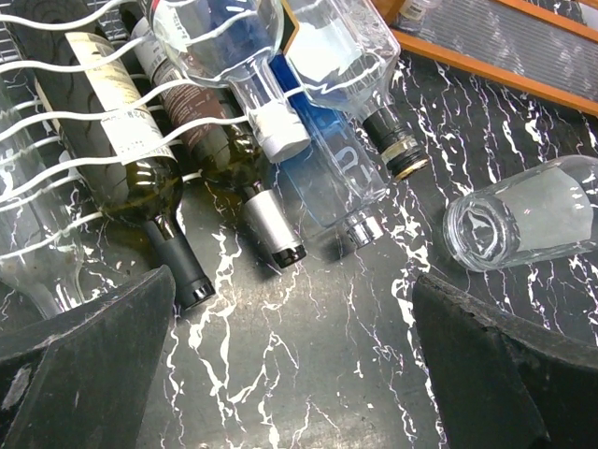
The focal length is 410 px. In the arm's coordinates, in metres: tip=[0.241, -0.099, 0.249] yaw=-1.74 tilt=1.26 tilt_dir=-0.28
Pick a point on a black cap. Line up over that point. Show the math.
Black cap: at (288, 256)
Where the gripper would land: (206, 337)
Gap right in the picture ≈ 0.059 m
Gap up in the picture ≈ 0.066 m
Picture right, in the arm's axes = (cos(yaw), sin(yaw)) = (cos(-1.74), sin(-1.74)) = (-0.168, -0.986)
Picture up, in the arm's axes = (-sin(yaw), cos(yaw)) = (0.986, -0.168)
Move = gap right × picture right + gap up × picture up = 0.059 × (-0.168, -0.986) + 0.066 × (0.986, -0.168) = (0.055, -0.069) m
New position = tip + move = (0.241, -0.099) + (0.055, -0.069) = (0.296, -0.168) m
Distance to move = √(0.055² + (-0.069)²) = 0.088 m
Lined up before the move (within 0.02 m)? 0.088 ≥ 0.02, so no
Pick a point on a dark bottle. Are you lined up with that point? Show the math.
Dark bottle: at (225, 150)
Where the gripper would land: (206, 337)
Gap right in the picture ≈ -0.005 m, after correcting for the viewing angle (in raw pixels, the point is right of the landing spot)
Gap up in the picture ≈ 0.152 m
Picture right, in the arm's axes = (cos(yaw), sin(yaw)) = (cos(-1.74), sin(-1.74)) = (-0.168, -0.986)
Picture up, in the arm's axes = (-sin(yaw), cos(yaw)) = (0.986, -0.168)
Move = gap right × picture right + gap up × picture up = -0.005 × (-0.168, -0.986) + 0.152 × (0.986, -0.168) = (0.151, -0.021) m
New position = tip + move = (0.241, -0.099) + (0.151, -0.021) = (0.392, -0.120) m
Distance to move = √(0.151² + (-0.021)²) = 0.152 m
Lined up (within 0.02 m)? 0.152 ≥ 0.02, so no
